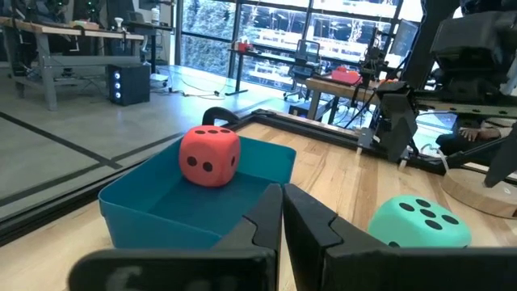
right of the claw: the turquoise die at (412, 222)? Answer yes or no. yes
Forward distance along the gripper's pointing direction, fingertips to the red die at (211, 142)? 27.7 centimetres
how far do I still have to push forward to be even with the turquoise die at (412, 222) 14.4 centimetres
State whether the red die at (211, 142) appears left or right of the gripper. left
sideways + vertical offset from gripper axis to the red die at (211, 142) left 8.5 centimetres, down 7.2 centimetres
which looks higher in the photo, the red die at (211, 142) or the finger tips the red die at (211, 142)
